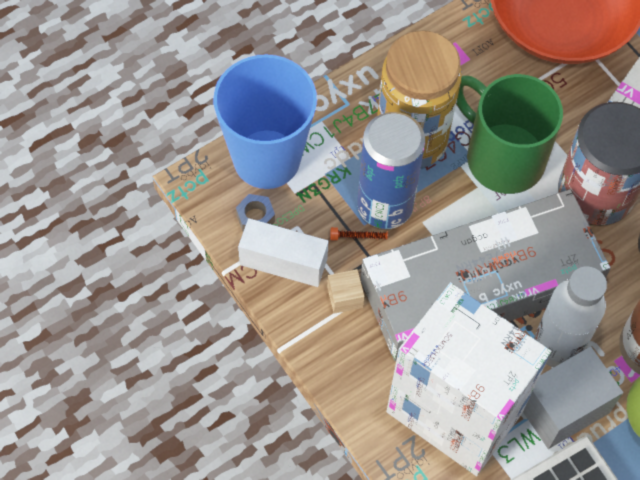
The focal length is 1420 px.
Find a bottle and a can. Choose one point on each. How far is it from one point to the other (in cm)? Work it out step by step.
Bottle: at (572, 315), depth ≈ 117.4 cm
Can: at (390, 169), depth ≈ 121.4 cm
Offset across the image ≈ 19.3 cm
Depth offset = 121.4 - 117.4 = 4.0 cm
Distance = sqrt(offset across the image^2 + depth offset^2) = sqrt(19.3^2 + 4.0^2) = 19.7 cm
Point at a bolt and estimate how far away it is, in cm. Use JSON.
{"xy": [356, 234], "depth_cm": 131.4}
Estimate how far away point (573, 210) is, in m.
1.283
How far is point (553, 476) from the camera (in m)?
1.212
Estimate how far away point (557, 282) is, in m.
1.253
